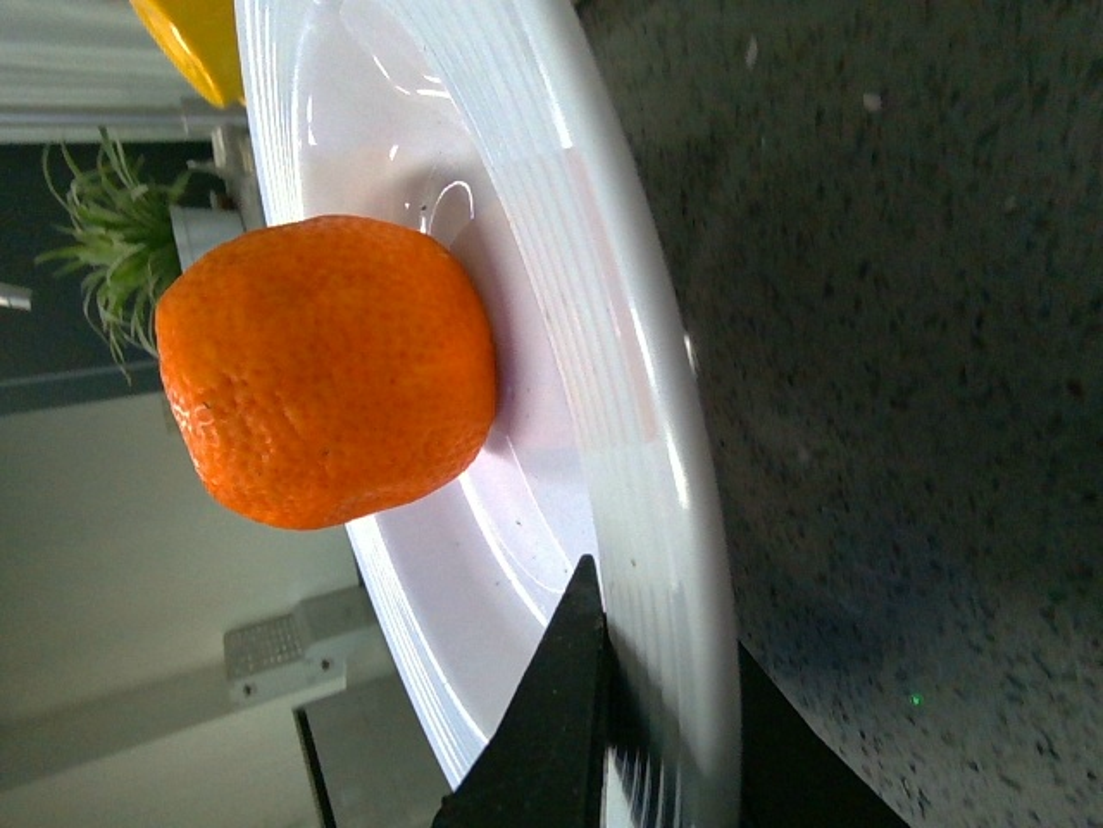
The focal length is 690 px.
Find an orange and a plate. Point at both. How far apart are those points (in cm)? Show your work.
Orange: at (317, 366), depth: about 12.4 cm
Plate: at (607, 345), depth: about 6.2 cm
Offset across the image: about 4.8 cm
Depth offset = 12.4 - 6.2 = 6.2 cm
Distance = sqrt(offset across the image^2 + depth offset^2) = sqrt(4.8^2 + 6.2^2) = 7.8 cm
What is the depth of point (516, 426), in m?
0.16
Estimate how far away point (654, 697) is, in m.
0.07
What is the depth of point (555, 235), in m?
0.06
